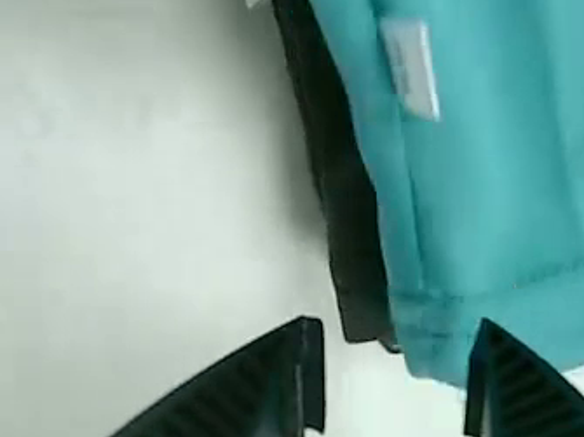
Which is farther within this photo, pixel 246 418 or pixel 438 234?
pixel 438 234

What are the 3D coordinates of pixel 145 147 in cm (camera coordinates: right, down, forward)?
(-3.6, -1.7, 19.7)

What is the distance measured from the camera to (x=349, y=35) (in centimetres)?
13.6

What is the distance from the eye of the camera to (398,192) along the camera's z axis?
0.148 meters

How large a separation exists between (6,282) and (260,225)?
0.071 m

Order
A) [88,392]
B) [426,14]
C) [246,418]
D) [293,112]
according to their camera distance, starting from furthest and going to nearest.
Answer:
[88,392]
[293,112]
[426,14]
[246,418]

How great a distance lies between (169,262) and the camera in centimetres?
20.8

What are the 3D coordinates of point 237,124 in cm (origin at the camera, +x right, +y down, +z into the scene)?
(-1.3, -2.3, 19.2)

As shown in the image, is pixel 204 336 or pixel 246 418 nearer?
pixel 246 418

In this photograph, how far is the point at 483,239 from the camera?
150 mm

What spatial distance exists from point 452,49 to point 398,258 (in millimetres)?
43

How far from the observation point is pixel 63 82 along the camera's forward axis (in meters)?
0.194

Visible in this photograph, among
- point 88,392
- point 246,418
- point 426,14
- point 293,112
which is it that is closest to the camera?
point 246,418

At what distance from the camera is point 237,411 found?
0.360 feet

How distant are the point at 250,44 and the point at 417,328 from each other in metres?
0.077

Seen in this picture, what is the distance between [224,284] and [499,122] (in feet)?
0.307

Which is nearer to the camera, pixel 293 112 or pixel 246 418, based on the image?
pixel 246 418

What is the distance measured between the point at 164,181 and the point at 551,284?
9.8 cm

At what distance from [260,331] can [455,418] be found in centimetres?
6.0

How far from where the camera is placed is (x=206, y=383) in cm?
11.6

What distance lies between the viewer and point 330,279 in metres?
0.205

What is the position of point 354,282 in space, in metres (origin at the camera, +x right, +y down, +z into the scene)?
(0.015, 0.015, 0.184)

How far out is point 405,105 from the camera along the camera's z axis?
14.1 centimetres
